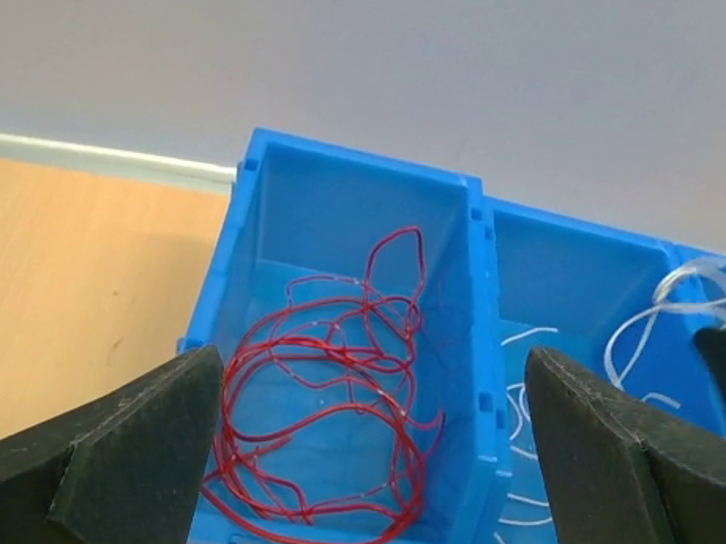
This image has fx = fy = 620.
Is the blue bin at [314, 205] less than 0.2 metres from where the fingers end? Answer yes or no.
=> no
